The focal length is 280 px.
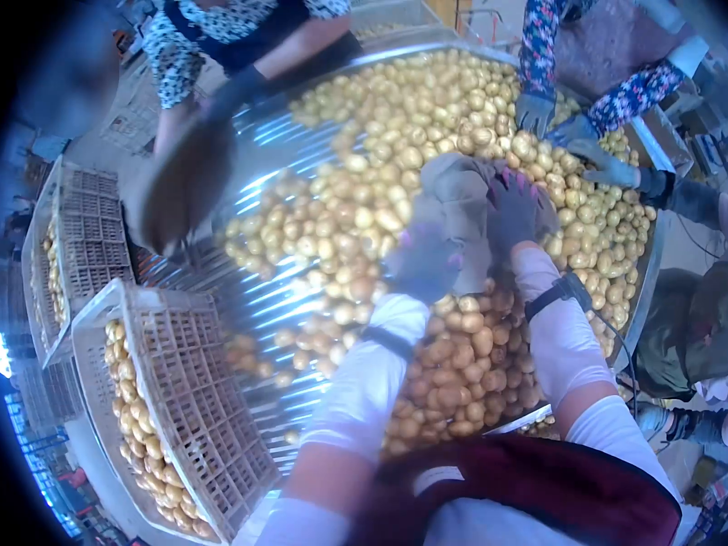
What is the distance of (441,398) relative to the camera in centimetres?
43.6

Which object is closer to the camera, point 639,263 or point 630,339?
point 630,339

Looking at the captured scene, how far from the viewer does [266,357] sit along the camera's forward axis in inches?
22.41

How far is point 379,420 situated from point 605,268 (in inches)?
21.70

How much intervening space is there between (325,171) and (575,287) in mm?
532

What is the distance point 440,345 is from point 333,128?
0.538 meters

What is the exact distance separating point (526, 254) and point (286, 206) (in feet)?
1.564

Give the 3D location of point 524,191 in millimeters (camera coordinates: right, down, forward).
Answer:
(284, -150, 427)

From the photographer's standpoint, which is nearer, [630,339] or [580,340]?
[580,340]

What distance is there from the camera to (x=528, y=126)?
481mm

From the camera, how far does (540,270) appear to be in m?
0.349

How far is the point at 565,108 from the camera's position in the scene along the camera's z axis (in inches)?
20.88

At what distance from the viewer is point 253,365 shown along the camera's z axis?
574 mm

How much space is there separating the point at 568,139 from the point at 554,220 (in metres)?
0.212

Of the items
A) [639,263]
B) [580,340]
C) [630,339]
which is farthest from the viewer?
[639,263]

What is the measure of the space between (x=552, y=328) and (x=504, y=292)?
18.0cm

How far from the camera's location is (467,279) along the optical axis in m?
0.467

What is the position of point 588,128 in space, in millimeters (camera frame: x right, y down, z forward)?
(497, -342, 418)

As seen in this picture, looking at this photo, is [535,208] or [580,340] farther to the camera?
[535,208]

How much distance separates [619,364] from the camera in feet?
1.284

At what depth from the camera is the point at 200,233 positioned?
1.956ft

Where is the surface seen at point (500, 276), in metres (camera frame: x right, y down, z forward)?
(0.247, 0.005, 0.465)

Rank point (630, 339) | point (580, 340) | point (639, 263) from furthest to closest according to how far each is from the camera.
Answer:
point (639, 263) > point (630, 339) > point (580, 340)
